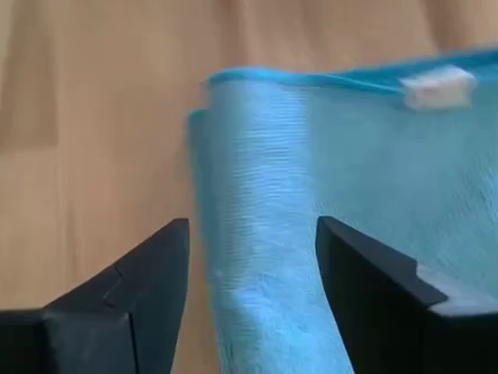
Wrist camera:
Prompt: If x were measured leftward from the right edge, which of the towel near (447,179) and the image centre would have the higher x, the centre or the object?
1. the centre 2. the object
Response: 1. the centre

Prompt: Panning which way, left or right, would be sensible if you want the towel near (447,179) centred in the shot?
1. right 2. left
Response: 1. right

